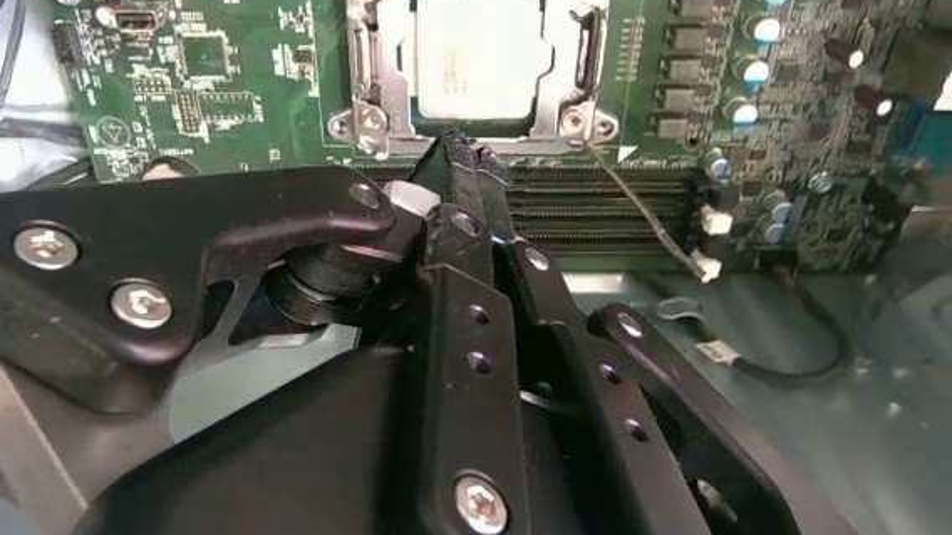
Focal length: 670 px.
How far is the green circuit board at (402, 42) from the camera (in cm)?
22.1
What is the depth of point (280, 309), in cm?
10.7
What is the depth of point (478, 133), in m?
0.236
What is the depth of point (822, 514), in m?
0.087
